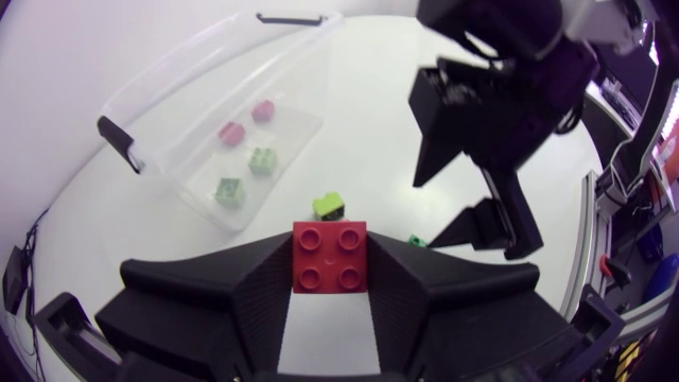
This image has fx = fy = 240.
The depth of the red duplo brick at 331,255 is 3.8 inches.
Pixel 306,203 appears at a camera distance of 11.9 inches.
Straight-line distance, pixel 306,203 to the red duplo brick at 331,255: 8.2 inches.
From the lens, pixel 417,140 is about 14.2 inches away.
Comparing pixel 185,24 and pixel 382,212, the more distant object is pixel 185,24.
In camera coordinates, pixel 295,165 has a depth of 13.4 inches.
